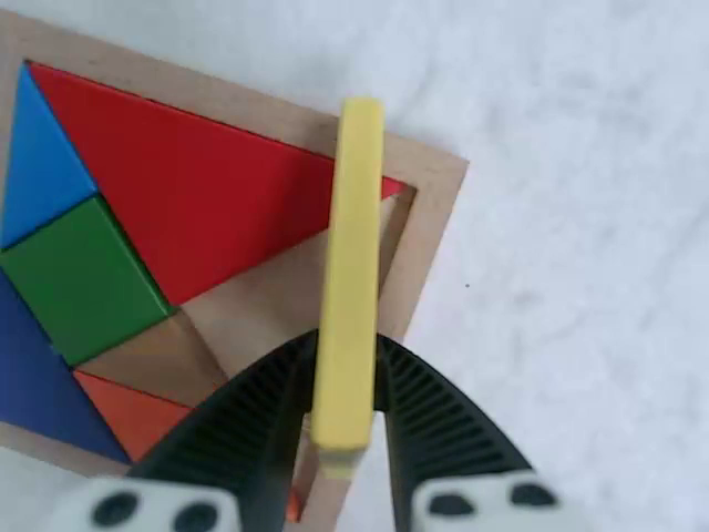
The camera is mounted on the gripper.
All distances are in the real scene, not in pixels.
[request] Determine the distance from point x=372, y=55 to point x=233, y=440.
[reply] 3.6in
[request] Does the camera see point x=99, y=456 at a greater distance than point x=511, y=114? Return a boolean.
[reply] true
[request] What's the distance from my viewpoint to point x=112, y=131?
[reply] 5.0in
